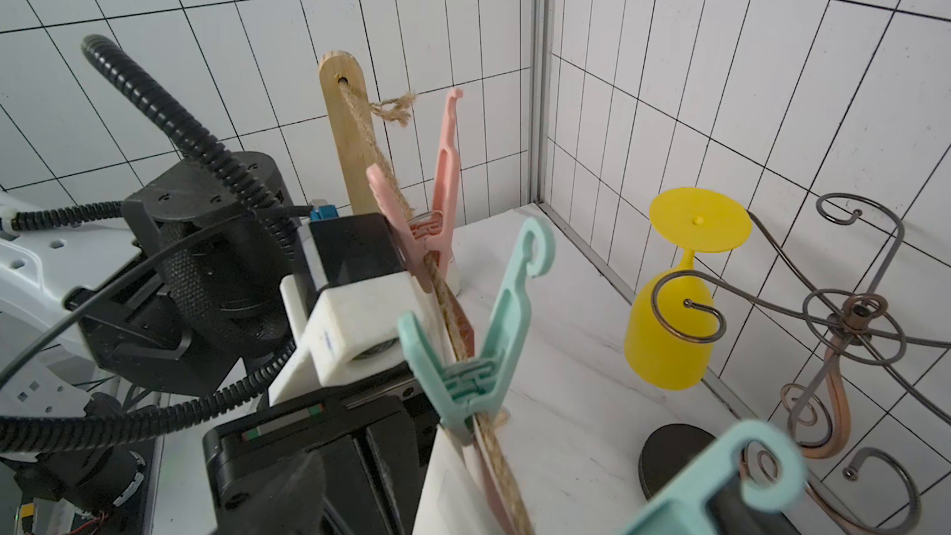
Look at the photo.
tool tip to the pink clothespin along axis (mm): 81
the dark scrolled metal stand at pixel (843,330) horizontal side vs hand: right
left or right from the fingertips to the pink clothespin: left
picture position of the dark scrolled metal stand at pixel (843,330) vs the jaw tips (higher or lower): higher
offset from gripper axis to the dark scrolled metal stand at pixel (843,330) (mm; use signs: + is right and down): (223, 87)
